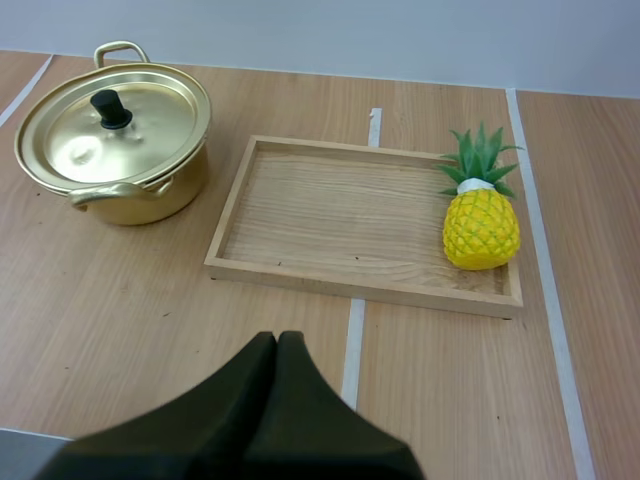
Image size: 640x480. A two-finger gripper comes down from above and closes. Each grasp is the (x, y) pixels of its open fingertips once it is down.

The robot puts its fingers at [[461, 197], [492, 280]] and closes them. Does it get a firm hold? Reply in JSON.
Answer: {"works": false, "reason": "finger_hits_object"}

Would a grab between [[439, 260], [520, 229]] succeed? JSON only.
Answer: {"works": true}

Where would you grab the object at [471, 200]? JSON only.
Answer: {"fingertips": [[420, 212], [518, 214]]}

